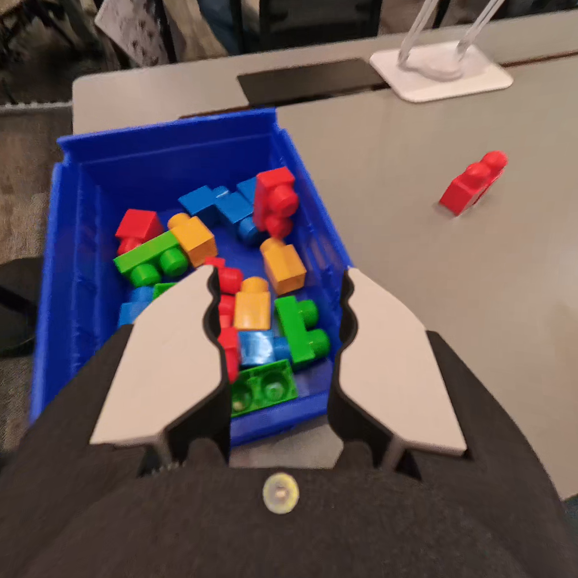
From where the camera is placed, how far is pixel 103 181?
0.313 metres

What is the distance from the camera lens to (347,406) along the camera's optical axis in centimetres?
7.0

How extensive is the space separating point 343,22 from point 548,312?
131.2cm

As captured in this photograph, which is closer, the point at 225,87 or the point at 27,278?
the point at 225,87

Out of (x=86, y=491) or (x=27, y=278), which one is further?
(x=27, y=278)

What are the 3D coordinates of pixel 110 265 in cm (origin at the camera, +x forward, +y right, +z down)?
(29.0, -17.8, -2.3)

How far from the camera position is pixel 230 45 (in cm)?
143.1

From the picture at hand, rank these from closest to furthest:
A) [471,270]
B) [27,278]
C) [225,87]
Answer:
[471,270], [225,87], [27,278]

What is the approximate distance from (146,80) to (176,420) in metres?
0.629

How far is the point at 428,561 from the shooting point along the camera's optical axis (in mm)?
43

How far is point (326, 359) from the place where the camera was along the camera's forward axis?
28.5cm

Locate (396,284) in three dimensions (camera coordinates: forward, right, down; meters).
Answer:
(0.334, 0.120, -0.005)

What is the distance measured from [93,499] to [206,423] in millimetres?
24

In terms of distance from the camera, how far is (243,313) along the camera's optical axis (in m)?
0.271

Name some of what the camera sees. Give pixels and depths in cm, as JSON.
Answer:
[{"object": "blue bin", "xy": [58, 282], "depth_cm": 21.3}, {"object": "loose blocks", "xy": [252, 304], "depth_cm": 27.6}]

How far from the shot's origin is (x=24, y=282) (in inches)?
41.40

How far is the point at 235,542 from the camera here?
0.142 ft

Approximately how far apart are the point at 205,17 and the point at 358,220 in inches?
63.89
